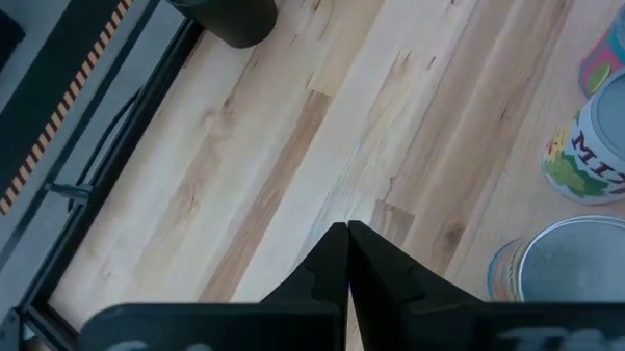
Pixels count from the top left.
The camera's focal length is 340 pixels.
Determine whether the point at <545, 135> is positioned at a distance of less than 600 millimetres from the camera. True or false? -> true
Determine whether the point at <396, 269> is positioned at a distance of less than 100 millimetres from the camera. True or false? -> true
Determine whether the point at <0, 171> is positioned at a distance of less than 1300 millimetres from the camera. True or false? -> false
